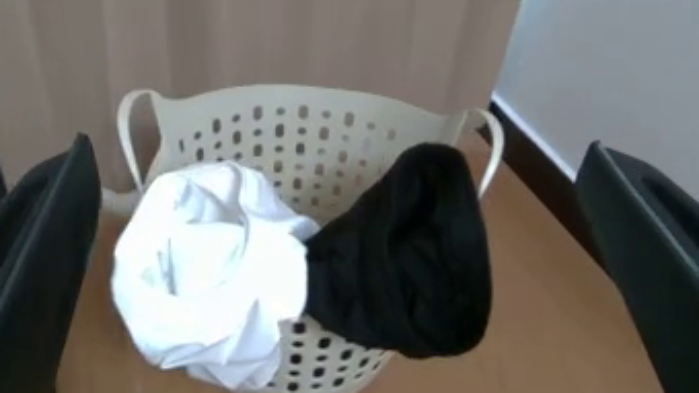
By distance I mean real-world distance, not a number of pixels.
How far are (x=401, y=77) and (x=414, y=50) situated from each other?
59mm

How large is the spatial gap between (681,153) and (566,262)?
0.942 ft

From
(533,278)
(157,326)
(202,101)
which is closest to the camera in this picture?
(157,326)

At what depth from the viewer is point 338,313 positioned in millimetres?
692

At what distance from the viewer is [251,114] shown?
1009mm

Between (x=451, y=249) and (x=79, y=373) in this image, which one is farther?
(x=79, y=373)

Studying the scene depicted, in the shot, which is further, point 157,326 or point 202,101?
point 202,101

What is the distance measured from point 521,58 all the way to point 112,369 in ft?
3.171

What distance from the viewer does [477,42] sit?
134.9cm

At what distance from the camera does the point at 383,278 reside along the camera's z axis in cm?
67.7

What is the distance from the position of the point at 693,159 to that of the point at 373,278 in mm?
638

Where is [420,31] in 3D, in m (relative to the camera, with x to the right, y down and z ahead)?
(0.134, -0.314, 1.293)

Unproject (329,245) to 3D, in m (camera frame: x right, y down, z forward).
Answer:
(-0.022, 0.054, 0.723)

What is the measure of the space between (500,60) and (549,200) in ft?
0.982

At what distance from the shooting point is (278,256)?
0.683m

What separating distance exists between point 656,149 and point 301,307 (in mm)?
716

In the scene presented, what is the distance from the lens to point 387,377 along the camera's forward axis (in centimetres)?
101.1

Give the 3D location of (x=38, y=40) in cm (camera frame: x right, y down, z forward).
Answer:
(-50.2, -25.2, 103.5)

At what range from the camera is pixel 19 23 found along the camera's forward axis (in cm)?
100.2

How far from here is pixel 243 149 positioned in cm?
102.7

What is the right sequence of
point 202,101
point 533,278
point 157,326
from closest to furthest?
point 157,326 → point 202,101 → point 533,278

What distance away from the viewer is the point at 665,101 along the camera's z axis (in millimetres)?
1085
